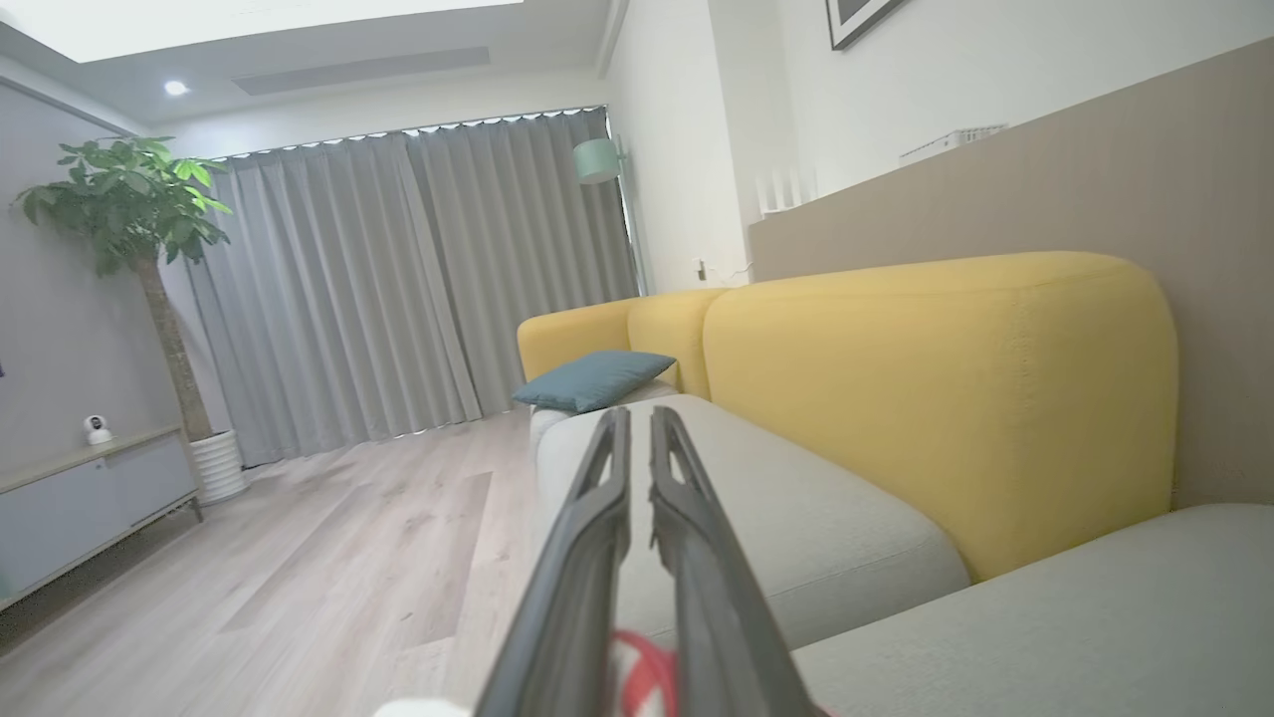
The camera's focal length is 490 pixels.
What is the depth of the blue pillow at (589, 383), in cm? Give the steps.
Real size ≈ 50.0 cm
Edges: (536, 406), (660, 355)
Size in the image = √((660 - 536)² + (406 - 355)²) = 134 px
Distance from the camera = focal length × real size / size in the image = 490 × 50.0 / 134 = 182.8 cm
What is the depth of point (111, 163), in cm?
225.4
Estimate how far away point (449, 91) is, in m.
3.311
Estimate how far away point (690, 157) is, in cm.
222.5
